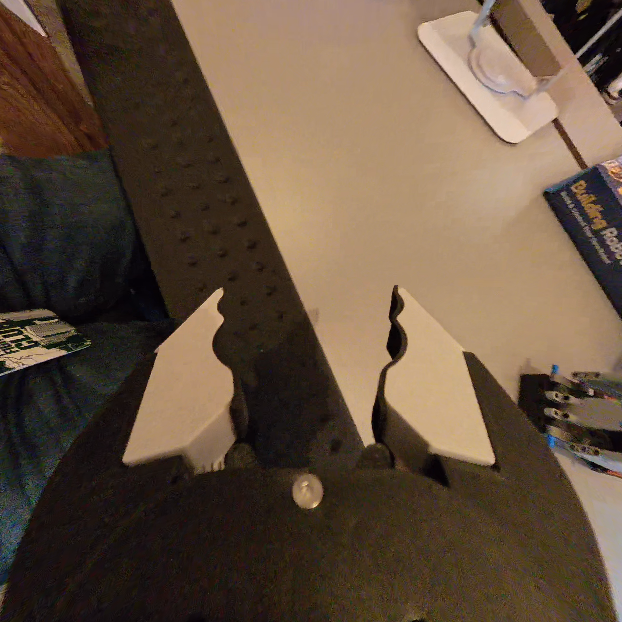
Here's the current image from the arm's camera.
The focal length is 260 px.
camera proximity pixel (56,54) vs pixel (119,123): Pixel (119,123).
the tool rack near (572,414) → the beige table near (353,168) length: 32.0cm.
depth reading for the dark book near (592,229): 33.1cm.
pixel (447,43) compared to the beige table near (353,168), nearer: The beige table near (353,168).
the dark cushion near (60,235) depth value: 27.8cm.
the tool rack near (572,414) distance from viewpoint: 23.5cm.
